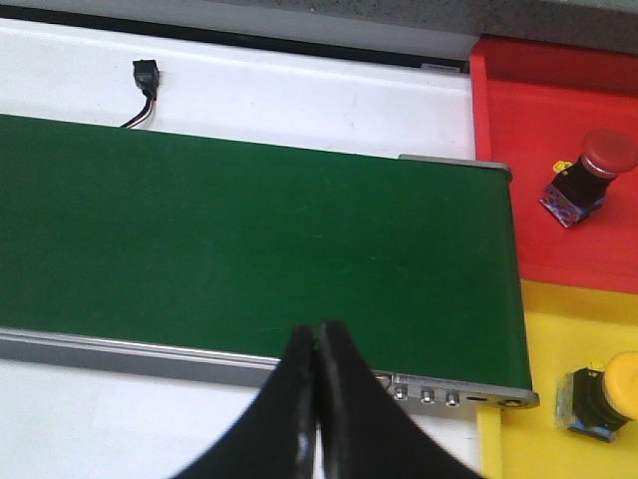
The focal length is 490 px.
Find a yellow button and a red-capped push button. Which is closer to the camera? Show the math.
Yellow button: at (621, 373), depth: about 26.7 cm
Red-capped push button: at (610, 150), depth: about 34.5 cm
Depths: 26.7 < 34.5
Closer: yellow button
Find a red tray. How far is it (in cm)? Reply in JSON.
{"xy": [541, 94], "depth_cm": 47.5}
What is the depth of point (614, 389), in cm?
26.4
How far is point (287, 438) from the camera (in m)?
0.069
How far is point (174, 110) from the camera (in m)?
0.448
